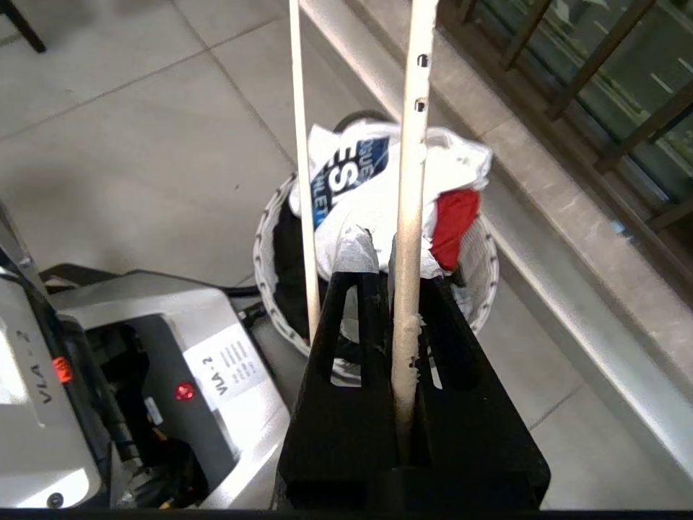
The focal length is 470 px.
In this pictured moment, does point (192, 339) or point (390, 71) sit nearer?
point (192, 339)

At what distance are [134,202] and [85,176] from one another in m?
0.135

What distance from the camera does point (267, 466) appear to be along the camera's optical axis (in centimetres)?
68.5

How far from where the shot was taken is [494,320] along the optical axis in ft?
3.432

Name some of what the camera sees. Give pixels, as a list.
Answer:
- wire (411, 180)

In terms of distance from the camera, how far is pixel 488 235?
734mm

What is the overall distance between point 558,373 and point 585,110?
0.541 meters

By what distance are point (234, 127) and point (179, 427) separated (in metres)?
0.744

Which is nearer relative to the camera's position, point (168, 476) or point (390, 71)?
point (168, 476)

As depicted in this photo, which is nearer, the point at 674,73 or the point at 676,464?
the point at 674,73

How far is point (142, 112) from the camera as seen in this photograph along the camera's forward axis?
1148 mm

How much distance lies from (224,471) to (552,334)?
733mm

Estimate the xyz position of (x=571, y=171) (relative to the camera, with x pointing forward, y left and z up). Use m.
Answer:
(0.845, -0.404, 0.159)

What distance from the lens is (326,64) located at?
1245 millimetres

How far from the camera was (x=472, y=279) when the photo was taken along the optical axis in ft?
2.569

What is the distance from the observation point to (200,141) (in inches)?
44.74

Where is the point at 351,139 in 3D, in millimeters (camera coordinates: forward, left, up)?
(689, -6, 176)

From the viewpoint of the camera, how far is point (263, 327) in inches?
38.99
